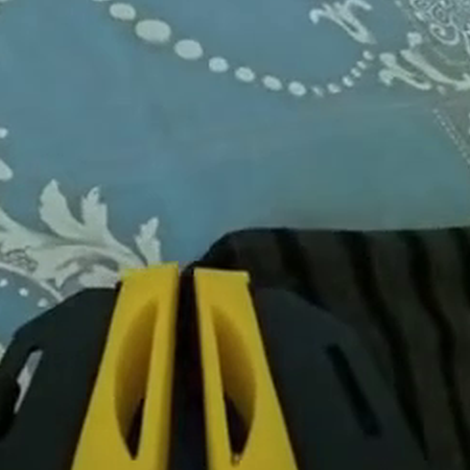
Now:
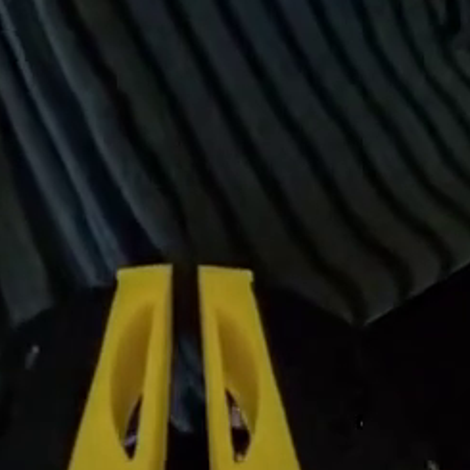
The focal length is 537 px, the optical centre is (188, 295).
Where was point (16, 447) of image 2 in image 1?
on the gripper
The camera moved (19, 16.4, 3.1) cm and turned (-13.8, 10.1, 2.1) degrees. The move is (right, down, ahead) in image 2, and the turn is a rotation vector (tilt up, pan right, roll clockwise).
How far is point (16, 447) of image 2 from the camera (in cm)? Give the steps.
Match in image 1: it moves with the camera, so can't triangulate
Estimated depth ≈ 8.0 cm
